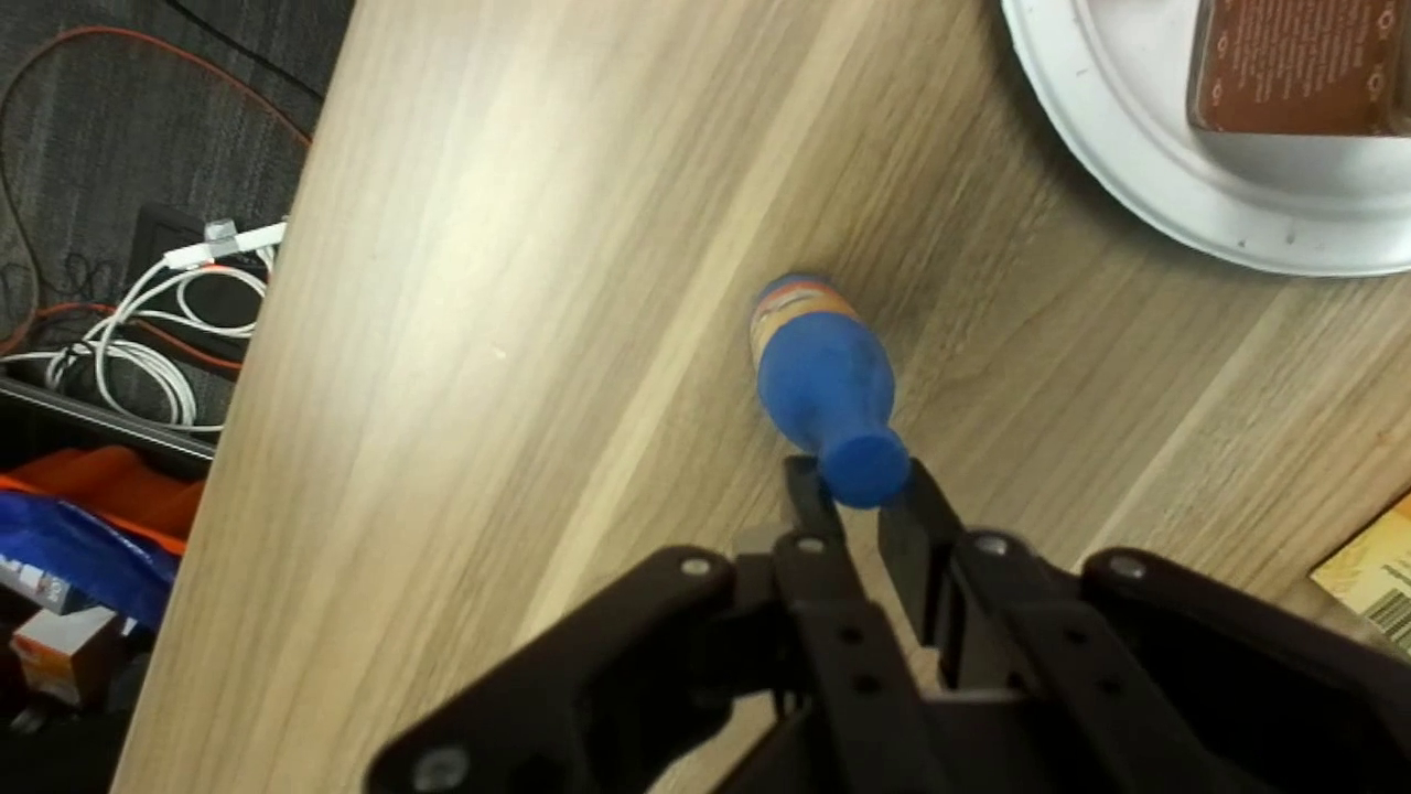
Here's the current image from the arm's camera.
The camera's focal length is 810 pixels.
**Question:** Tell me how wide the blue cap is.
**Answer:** Approximately 1.6 cm

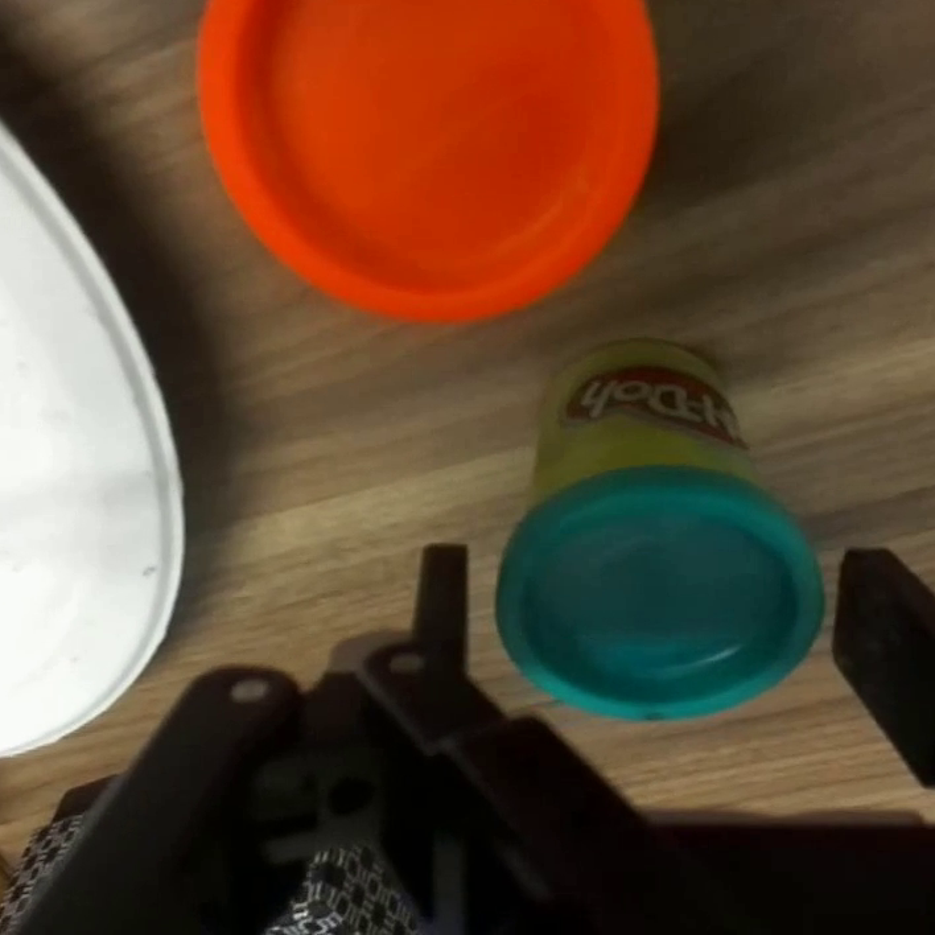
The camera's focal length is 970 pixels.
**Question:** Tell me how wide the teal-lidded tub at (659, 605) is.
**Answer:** Approximately 4.3 cm

